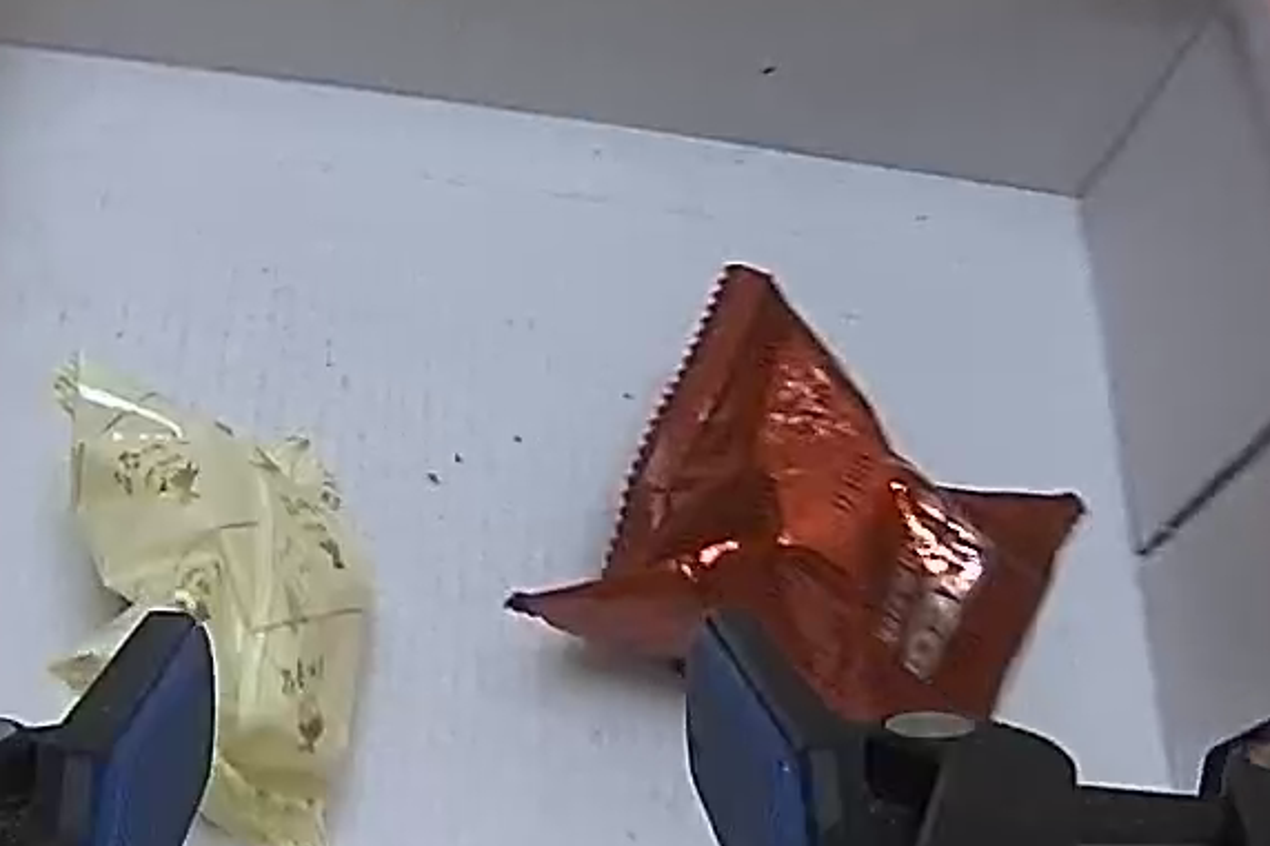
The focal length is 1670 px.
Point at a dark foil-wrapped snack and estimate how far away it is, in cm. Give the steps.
Pixel: (771, 494)
Edges: (644, 444), (1004, 680)
Apparent size = √((1004 − 644)² + (680 − 444)²) = 430 px
Physical size ≈ 7.9 cm
Depth = focal length × physical size ÷ apparent size = 1670 × 7.9 ÷ 430 = 30.7 cm
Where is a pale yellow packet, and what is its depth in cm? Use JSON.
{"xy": [216, 522], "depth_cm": 26.6}
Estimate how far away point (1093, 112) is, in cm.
37.2
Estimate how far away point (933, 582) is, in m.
0.276
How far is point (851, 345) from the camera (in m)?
0.363
